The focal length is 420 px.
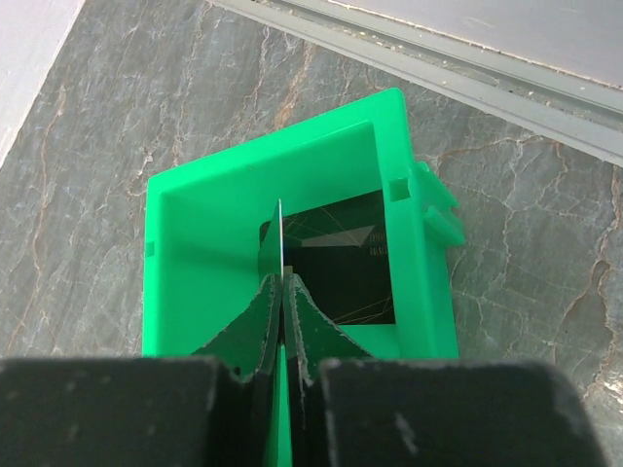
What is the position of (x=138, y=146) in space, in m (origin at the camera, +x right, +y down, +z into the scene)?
(-0.138, -0.069, 0.327)

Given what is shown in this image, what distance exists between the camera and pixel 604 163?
0.566 ft

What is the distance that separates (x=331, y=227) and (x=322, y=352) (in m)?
0.13

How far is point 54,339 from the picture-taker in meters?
0.33

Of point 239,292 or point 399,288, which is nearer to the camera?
point 399,288

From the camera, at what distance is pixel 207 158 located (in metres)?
0.17

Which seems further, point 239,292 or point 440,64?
point 440,64

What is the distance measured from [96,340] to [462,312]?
0.26 m

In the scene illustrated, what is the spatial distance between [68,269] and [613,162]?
14.65 inches

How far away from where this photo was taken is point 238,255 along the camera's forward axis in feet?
0.73

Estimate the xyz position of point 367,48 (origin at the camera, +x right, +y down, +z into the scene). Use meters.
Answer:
(0.038, -0.127, 0.289)

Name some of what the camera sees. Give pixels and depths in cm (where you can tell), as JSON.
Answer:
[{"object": "credit card", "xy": [277, 233]}, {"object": "green bin", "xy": [198, 219], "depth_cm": 19.4}]

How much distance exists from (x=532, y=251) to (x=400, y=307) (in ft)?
0.28

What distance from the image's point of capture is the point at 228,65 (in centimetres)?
29.4

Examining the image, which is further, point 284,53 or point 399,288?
point 284,53

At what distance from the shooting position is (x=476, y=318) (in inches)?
7.23

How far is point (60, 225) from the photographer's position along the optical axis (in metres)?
0.36

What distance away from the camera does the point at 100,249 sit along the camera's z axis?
326 millimetres
